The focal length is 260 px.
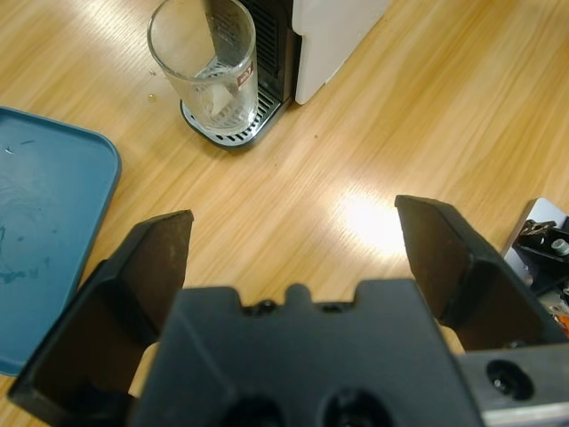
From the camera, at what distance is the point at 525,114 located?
316 millimetres

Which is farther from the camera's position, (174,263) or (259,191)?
(259,191)

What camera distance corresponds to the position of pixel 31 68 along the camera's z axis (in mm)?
274

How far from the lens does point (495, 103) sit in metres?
0.315

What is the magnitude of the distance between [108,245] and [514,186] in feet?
1.462

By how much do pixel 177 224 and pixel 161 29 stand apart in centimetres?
15.7

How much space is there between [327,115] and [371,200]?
108 millimetres

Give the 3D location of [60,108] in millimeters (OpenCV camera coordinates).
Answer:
(-242, -128, 272)

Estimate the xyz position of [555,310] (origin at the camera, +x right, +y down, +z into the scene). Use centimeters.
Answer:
(26.2, 7.9, 25.4)

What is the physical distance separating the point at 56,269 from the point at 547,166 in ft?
1.797

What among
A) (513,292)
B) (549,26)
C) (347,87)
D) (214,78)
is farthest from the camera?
(549,26)

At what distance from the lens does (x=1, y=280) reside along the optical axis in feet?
0.804

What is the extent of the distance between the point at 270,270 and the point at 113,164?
0.634 feet

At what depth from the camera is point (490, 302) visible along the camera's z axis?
7.2 centimetres

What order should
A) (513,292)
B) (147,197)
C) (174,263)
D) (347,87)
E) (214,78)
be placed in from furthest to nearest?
(347,87)
(147,197)
(214,78)
(174,263)
(513,292)

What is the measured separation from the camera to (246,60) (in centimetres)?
17.8

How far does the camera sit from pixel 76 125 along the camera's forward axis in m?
0.260

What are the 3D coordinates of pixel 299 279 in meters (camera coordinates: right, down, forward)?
(0.009, 0.050, 0.270)

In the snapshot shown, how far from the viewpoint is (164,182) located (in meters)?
0.272

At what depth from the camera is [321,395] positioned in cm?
4.0

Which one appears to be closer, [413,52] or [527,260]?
[527,260]

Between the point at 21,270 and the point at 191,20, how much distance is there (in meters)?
0.275

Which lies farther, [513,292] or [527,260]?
[527,260]
